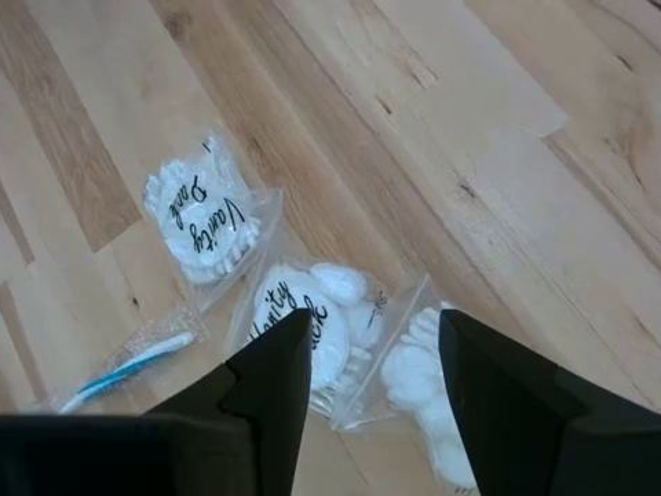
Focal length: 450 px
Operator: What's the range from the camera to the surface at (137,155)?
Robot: roughly 32.9 centimeters
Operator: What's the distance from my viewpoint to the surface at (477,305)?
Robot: roughly 25.8 centimeters
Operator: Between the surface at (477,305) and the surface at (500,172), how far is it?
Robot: roughly 8.1 centimeters
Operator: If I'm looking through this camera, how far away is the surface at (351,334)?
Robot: roughly 24.4 centimeters
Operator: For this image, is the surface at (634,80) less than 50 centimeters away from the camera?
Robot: yes
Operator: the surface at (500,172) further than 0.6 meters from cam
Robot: no
